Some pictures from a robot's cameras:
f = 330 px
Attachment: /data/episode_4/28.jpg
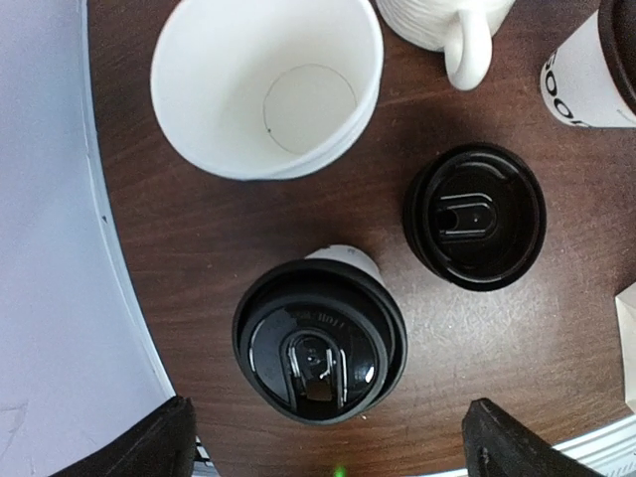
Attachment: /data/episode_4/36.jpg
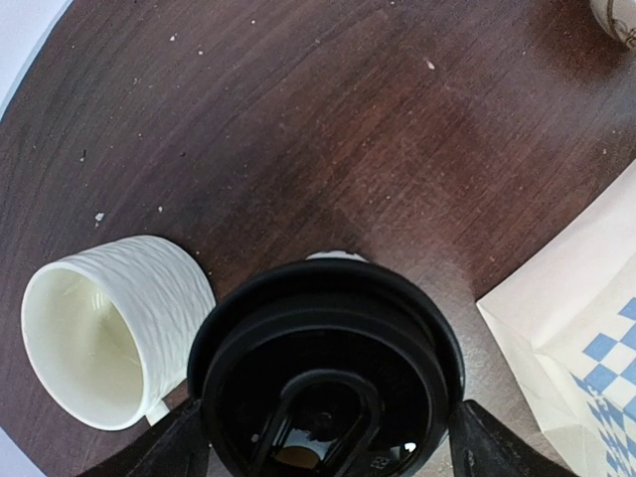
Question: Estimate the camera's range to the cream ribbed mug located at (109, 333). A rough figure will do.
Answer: 206 mm

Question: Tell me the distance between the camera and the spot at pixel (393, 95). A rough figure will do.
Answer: 190 mm

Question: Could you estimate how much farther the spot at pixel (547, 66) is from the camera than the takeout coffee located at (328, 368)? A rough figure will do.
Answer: 95 mm

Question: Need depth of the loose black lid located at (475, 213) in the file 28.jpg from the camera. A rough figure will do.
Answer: 196 mm

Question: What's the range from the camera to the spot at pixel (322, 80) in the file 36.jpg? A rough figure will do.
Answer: 190 mm

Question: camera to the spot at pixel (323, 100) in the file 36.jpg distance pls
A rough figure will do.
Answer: 192 mm

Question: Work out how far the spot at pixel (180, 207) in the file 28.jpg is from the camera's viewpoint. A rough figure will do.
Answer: 274 mm

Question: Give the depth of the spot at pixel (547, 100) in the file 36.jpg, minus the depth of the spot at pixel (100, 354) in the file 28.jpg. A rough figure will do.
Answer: -109 mm

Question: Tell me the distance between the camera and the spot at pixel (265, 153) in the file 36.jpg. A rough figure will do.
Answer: 197 mm

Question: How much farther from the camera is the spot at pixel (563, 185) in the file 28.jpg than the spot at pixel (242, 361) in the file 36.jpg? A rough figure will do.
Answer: 134 mm

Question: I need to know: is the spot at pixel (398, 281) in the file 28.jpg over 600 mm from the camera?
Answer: no

